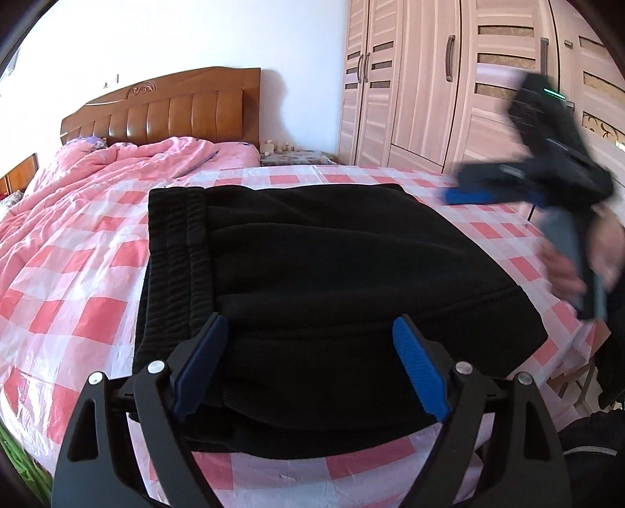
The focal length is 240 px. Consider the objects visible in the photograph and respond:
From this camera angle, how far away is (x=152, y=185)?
1.500 ft

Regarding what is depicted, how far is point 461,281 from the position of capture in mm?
140

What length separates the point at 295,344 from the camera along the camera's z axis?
0.103m

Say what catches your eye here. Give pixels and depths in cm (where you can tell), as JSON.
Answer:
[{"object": "black pants", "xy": [312, 273], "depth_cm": 14.7}, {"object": "ribbed elastic waistband", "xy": [175, 250], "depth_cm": 14.2}, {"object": "pale wooden wardrobe", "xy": [449, 78], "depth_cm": 59.4}, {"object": "pink-and-white checked sheet", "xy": [78, 281]}, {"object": "crumpled pink quilt", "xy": [116, 164], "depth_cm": 84.5}, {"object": "glossy wooden headboard", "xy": [164, 113], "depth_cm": 121.5}]

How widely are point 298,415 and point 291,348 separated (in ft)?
0.101

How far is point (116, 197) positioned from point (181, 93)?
4.481 feet

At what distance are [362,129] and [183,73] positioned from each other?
4.361 ft

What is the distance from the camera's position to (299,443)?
0.277 feet

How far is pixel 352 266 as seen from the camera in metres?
0.154

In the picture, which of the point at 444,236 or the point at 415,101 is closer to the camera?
the point at 444,236

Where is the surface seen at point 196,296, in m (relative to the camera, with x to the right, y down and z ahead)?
(-0.062, 0.021, 0.118)

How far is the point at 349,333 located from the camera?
11.0 cm

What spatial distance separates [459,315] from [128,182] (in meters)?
0.662

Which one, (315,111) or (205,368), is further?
(315,111)

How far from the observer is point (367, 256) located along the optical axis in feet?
0.526

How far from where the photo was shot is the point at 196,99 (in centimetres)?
123.9

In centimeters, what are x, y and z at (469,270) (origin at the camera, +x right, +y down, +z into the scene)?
(12.1, 1.0, 15.6)

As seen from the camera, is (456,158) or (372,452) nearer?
(372,452)
